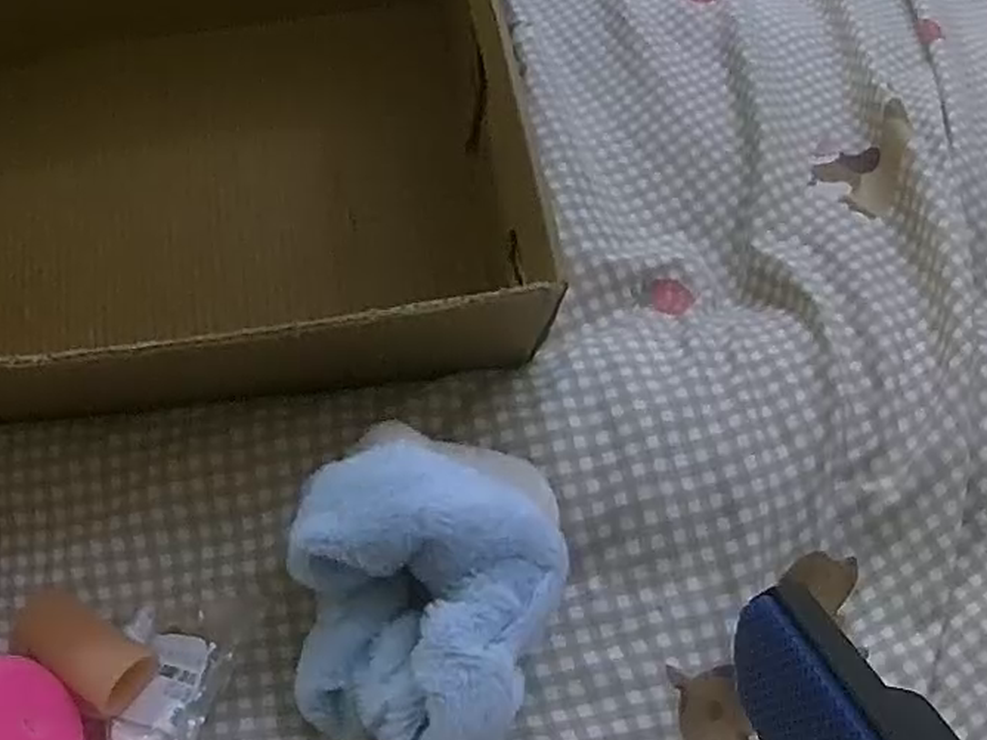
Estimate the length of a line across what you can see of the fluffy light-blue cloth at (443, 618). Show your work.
Real size ≈ 6.8 cm
Edges: (285, 563), (533, 650)
Apparent size = √((533 − 285)² + (650 − 563)²) = 263 px
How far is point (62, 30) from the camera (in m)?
0.375
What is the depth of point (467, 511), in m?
0.222
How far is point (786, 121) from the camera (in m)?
0.365
